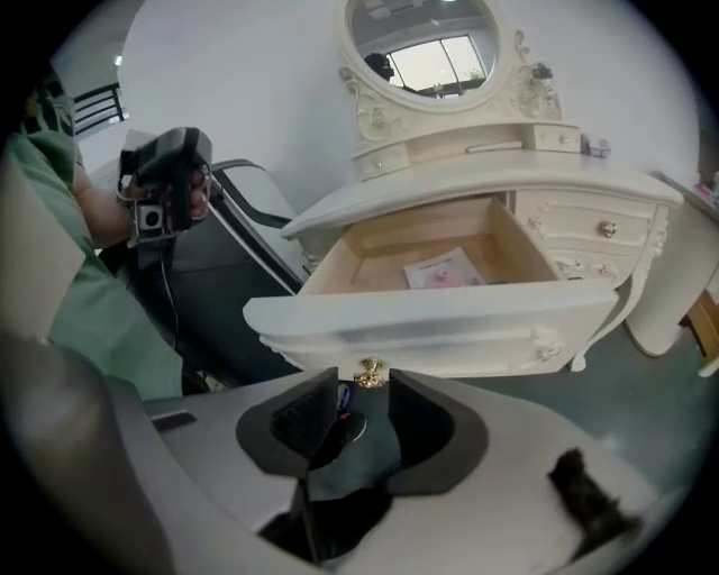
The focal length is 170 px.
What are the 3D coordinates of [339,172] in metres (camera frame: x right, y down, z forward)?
(-0.099, -0.483, 0.631)

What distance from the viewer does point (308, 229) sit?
0.343 meters

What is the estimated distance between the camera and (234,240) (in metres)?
0.401

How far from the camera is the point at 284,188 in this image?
737 millimetres

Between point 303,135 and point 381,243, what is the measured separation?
60.9 centimetres

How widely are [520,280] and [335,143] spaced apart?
2.414 ft

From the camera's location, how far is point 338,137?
20.60 inches

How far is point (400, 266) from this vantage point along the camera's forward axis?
334 millimetres

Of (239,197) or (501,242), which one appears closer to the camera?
(501,242)

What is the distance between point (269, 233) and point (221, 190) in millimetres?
194

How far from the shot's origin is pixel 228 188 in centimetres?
37.8

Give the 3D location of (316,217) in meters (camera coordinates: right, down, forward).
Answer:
(-0.095, -0.140, 0.320)

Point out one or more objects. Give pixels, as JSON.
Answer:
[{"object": "small gold knob", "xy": [369, 372]}, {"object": "drawer", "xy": [449, 327]}]

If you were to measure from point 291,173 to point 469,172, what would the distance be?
76.0 centimetres

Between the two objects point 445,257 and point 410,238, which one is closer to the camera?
point 445,257

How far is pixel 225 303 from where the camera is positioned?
38.5cm

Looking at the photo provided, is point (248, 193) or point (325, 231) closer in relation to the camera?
point (325, 231)

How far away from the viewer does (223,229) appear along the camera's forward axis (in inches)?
14.67
